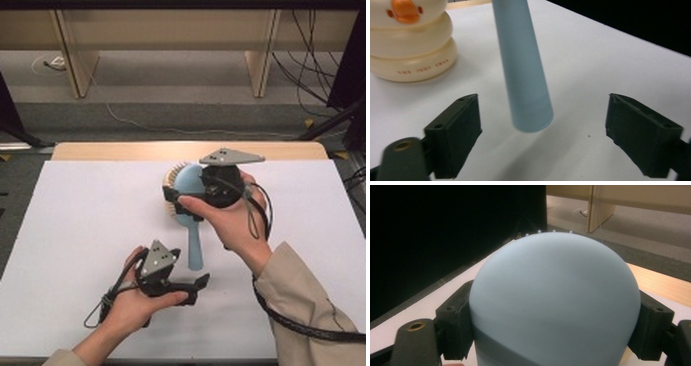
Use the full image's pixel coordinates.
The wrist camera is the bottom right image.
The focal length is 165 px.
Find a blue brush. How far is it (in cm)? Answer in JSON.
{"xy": [555, 298], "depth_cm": 6.5}
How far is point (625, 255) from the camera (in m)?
1.494
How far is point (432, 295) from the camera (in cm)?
42.9
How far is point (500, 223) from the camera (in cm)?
128.7
